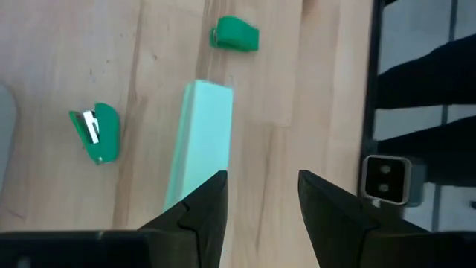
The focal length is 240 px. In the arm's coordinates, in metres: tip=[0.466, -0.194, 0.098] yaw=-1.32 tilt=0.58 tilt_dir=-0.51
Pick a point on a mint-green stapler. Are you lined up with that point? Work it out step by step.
Mint-green stapler: at (198, 145)
Spot straight below the gripper: (204, 166)
Error right in the picture ≈ -0.016 m
Error up in the picture ≈ 0.017 m
Picture right, in the arm's axes = (cos(yaw), sin(yaw)) = (cos(-1.32), sin(-1.32)) = (0.248, -0.969)
Picture up, in the arm's axes = (-sin(yaw), cos(yaw)) = (0.969, 0.248)
Move = error right · picture right + error up · picture up = -0.016 · (0.248, -0.969) + 0.017 · (0.969, 0.248) = (0.013, 0.020) m
Goal = tip + move = (0.466, -0.194) + (0.013, 0.020) = (0.479, -0.174) m
Length of the move = √(0.013² + 0.020²) = 0.024 m
Lined up (within 0.02 m)? 0.024 ≥ 0.02, so no
